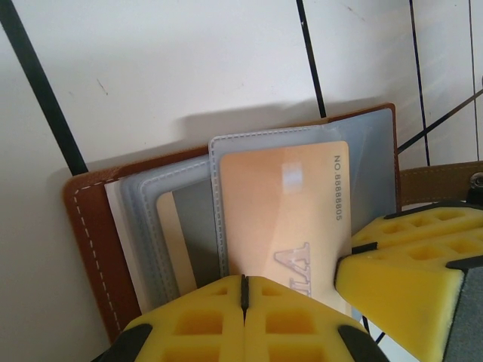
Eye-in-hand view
If a laser pointer held at the paler cream card at 174,242 put its dot on the orange plastic card at 283,211, in which direction across the image was it shining, right or left?
right
If a robot asked for the item further left, in the camera's view, chose wrongly, which did it take, the paler cream card at 174,242 or the orange plastic card at 283,211?
the orange plastic card
